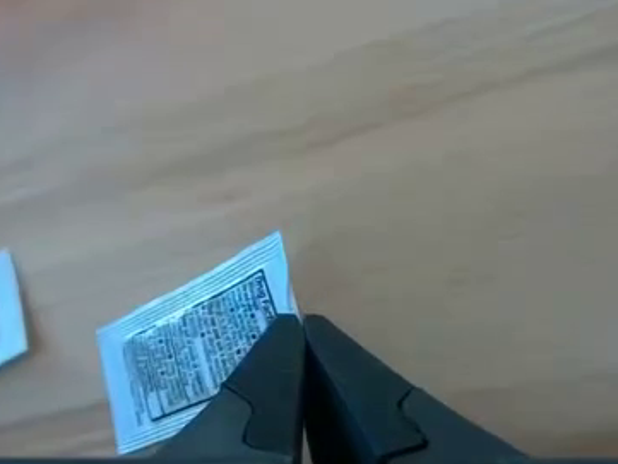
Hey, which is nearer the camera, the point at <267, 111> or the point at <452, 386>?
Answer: the point at <452, 386>
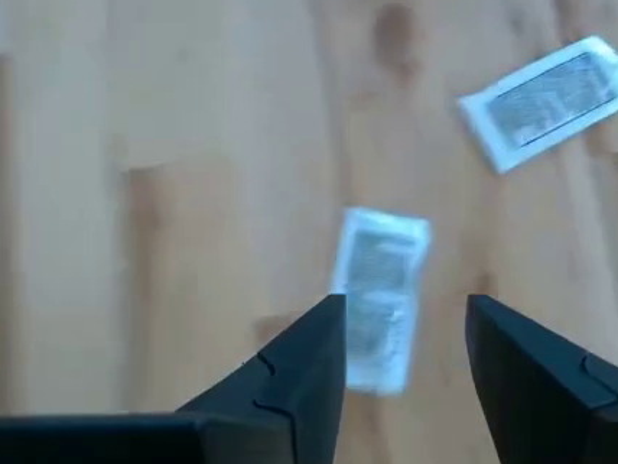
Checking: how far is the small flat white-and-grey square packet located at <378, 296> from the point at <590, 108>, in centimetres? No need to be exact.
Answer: 11 cm
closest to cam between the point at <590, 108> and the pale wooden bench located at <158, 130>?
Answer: the point at <590, 108>
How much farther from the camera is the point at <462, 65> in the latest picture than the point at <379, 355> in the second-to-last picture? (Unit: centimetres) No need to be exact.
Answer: 5 cm
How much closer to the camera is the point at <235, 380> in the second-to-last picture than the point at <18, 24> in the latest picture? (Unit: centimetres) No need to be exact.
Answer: 13 cm
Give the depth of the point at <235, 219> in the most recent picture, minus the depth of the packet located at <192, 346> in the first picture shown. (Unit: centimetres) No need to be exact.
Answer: 5 cm
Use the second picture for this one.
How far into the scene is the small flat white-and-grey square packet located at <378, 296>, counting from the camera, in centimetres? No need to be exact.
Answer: 16 cm
